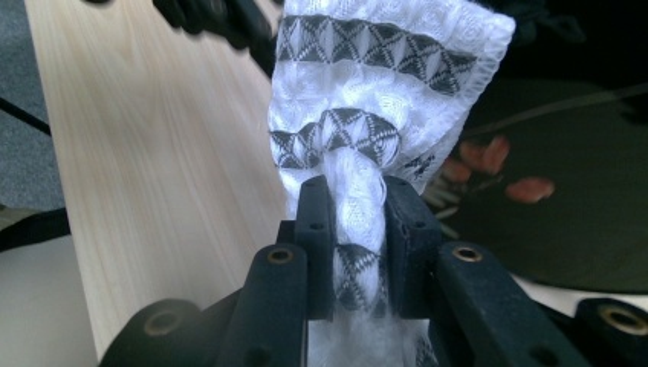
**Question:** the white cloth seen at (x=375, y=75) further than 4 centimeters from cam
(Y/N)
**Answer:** Y.

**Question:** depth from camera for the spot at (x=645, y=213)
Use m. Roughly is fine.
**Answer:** I'd say 0.14 meters.

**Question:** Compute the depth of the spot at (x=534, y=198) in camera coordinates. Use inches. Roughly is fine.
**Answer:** Approximately 6 inches.

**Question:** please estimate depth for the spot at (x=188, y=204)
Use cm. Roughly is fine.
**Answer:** About 23 centimeters from the camera.

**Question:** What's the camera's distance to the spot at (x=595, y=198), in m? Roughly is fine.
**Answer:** I'd estimate 0.14 meters.

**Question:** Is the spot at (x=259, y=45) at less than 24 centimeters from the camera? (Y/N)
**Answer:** Y.

